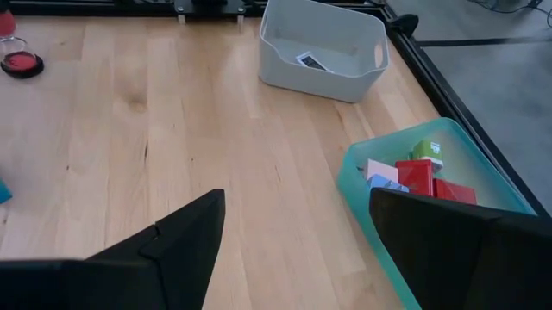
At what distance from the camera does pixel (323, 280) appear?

314 millimeters

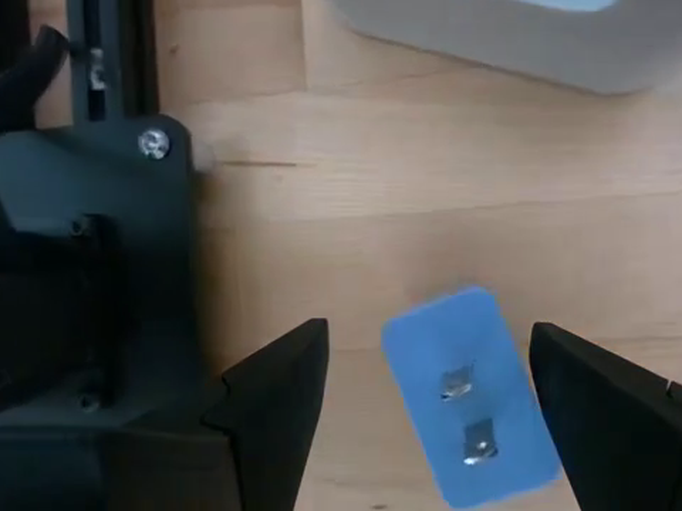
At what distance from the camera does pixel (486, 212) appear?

149 millimeters

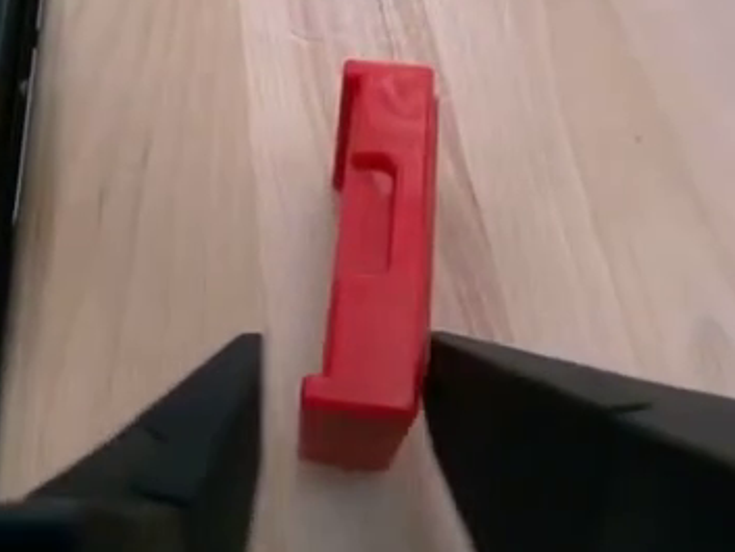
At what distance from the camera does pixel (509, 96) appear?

161 millimeters

